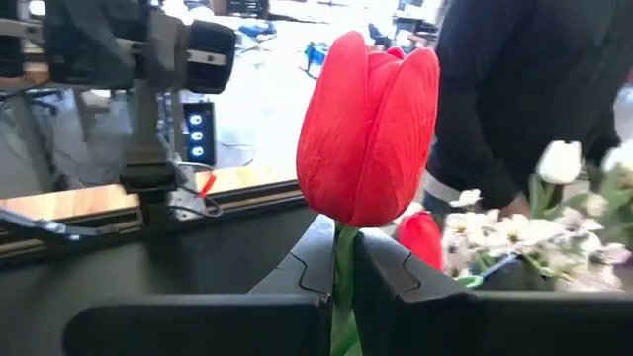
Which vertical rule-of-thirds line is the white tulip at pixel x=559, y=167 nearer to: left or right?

Right

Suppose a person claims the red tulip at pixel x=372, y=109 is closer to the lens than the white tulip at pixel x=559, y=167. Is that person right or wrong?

Right

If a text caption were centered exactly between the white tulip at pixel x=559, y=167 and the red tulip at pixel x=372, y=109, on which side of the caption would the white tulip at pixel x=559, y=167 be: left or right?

Right

